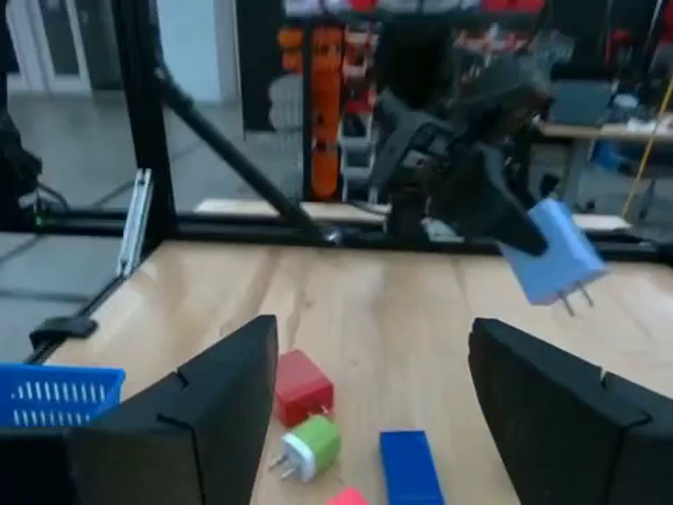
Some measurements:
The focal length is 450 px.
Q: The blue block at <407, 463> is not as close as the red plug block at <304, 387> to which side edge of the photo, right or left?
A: Left.
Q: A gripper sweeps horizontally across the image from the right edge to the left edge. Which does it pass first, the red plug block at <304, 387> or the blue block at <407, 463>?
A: The blue block.
